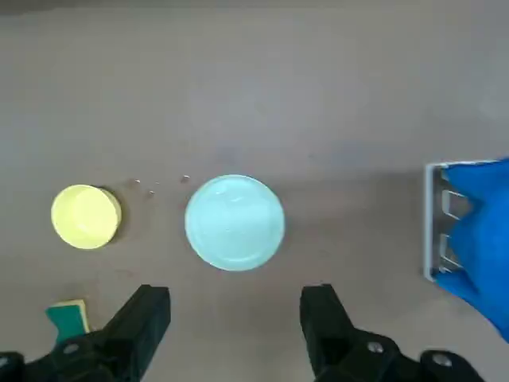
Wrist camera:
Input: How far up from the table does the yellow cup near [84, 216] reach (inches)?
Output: 1.7
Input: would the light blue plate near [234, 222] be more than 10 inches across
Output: No.
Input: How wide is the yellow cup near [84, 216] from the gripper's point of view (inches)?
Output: 4.7
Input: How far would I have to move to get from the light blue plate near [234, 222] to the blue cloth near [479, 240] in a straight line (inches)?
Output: 15.4
